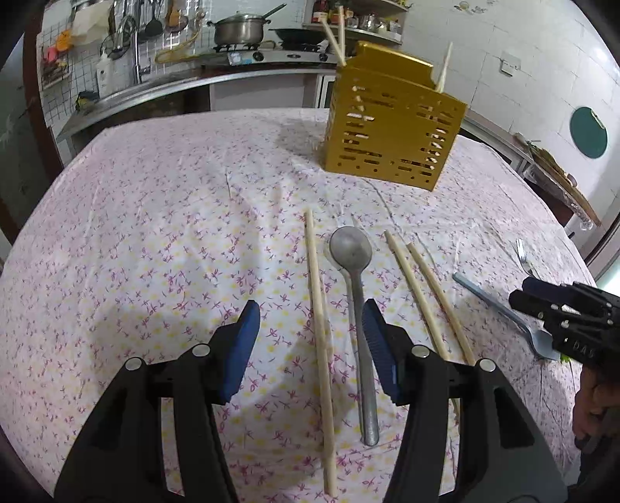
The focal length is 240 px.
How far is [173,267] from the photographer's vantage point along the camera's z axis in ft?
0.540

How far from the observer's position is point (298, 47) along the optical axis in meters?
1.005

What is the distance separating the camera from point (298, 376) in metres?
0.130

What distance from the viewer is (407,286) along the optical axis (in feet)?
0.602

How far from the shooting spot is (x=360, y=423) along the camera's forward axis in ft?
0.370

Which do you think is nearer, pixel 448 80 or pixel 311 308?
pixel 311 308

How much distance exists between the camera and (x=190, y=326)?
138mm

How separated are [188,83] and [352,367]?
96.0cm

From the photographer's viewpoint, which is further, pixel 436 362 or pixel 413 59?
pixel 413 59

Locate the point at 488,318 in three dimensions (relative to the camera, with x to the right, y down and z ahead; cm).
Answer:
(16.6, 6.6, 16.8)

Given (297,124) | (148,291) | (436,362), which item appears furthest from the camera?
(297,124)

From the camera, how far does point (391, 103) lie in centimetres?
21.2

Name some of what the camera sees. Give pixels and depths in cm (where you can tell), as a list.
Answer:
- pink flowered cloth (154, 231): 18.3 cm
- yellow slotted utensil holder (391, 128): 23.5 cm
- pot (236, 33)
- single chopstick (319, 309): 16.0 cm
- metal spoon (358, 293): 17.1 cm

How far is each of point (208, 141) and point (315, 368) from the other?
1.049ft

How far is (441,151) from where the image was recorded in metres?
0.249

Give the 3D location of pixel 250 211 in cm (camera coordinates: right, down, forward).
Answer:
(-5.5, -3.3, 21.4)

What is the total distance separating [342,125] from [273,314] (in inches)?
8.13

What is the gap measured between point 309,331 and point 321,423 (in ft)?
0.202
